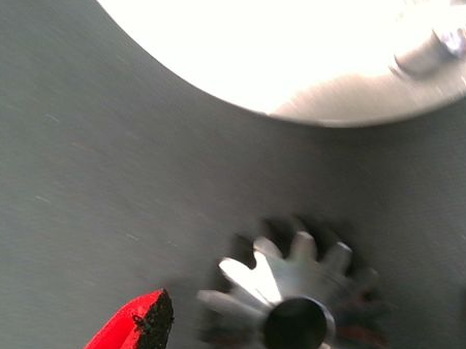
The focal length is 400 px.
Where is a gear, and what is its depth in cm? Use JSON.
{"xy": [301, 315], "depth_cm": 8.9}
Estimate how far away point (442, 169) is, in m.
0.109
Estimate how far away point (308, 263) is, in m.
0.089
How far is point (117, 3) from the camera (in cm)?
9.0
